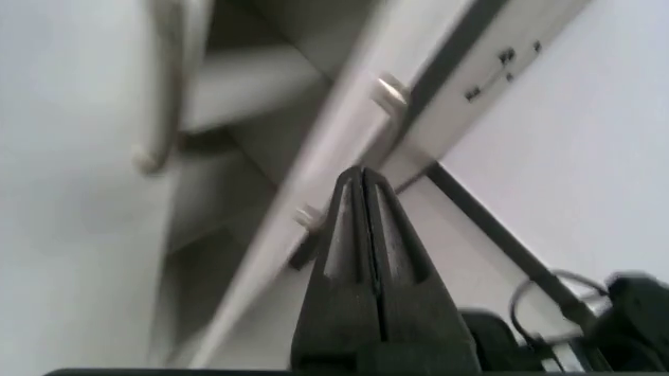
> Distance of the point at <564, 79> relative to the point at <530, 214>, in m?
0.419 m
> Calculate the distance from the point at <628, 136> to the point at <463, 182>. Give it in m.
0.461 m
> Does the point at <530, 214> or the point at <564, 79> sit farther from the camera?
The point at <530, 214>
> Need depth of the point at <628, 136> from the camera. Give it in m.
0.896 m
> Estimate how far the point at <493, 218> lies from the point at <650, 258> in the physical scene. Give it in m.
0.415 m
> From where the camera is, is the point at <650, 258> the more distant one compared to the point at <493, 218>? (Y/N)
N
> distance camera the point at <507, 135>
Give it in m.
1.073 m
